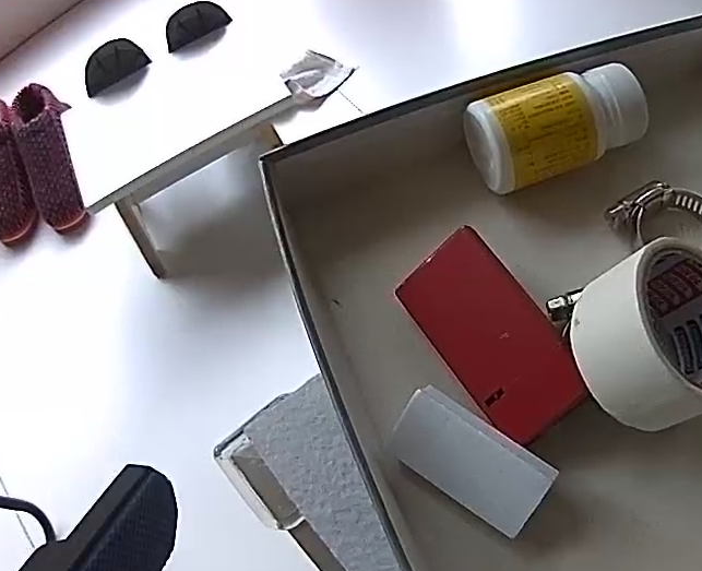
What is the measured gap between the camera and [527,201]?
9.45 inches

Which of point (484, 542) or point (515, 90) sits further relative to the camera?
point (515, 90)

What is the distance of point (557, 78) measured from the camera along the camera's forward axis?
0.224 meters

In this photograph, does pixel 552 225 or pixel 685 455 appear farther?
pixel 552 225

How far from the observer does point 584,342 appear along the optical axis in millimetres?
181

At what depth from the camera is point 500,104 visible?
22.0cm

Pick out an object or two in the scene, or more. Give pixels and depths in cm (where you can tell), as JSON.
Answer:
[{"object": "yellow-labelled bottle", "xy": [549, 130], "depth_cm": 21.7}, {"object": "red box", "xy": [489, 332], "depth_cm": 20.5}, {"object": "white tape roll", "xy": [664, 337]}, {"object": "shallow grey tray", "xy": [364, 365], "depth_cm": 22.6}, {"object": "low white bench", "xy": [194, 146], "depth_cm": 75.3}]

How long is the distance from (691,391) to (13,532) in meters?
0.905

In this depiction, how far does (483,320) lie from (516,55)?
34.97 inches

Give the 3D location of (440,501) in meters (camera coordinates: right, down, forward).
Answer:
(0.027, 0.068, 0.202)

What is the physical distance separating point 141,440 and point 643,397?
74.4 centimetres

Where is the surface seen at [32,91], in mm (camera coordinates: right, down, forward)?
(-514, -299, 948)

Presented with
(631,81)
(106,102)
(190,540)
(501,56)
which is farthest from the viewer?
(501,56)

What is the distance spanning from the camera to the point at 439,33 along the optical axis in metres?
1.028

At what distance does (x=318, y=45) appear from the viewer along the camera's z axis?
1.056m

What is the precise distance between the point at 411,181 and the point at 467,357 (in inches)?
3.04

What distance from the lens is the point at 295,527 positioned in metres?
0.214

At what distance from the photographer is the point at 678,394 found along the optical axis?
0.537ft
